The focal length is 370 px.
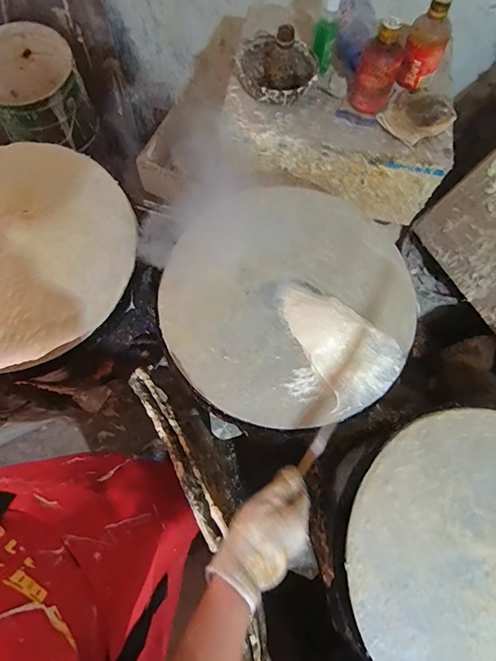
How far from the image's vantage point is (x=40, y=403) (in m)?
1.105

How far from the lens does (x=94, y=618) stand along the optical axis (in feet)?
1.204

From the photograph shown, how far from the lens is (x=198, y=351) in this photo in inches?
21.09

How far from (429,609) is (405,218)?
2.259 feet

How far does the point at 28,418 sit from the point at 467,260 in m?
1.355

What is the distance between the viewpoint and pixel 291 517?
423 mm

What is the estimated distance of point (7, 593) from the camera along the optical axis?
257 mm

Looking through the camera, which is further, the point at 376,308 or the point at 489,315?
the point at 489,315

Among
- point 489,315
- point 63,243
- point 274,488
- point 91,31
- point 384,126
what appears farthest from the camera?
point 91,31

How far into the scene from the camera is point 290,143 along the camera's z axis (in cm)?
68.7

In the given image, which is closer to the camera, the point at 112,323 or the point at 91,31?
the point at 112,323

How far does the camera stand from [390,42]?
58.8 cm

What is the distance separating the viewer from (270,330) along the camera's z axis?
0.541 m

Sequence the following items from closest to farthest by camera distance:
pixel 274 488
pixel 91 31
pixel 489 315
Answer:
1. pixel 274 488
2. pixel 489 315
3. pixel 91 31

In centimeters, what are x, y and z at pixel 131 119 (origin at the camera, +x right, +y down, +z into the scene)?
(-49.5, -89.7, 158.6)

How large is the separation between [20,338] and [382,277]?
21.50 inches

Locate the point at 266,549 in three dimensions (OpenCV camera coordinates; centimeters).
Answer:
(1.9, 22.7, 38.7)

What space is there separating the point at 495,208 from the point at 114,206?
903 mm

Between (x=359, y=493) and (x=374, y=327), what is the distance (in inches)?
9.02

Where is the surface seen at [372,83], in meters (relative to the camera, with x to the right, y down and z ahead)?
(0.212, -0.423, 0.638)

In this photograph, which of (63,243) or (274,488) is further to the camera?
(63,243)

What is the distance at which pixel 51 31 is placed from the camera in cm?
115.5

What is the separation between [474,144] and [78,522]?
156.9 centimetres
